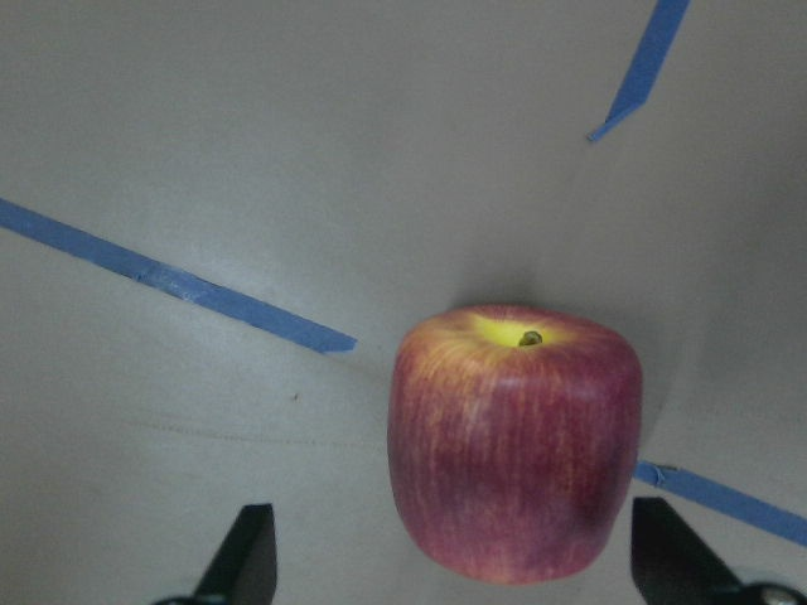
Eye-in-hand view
Input: To grab the maroon apple, do I steer left or right?
Output: I'm going with right.
Input: In the wrist-mounted camera's picture, how far above or below the tool's aim does the maroon apple appear?
Output: Looks like 4 centimeters up.
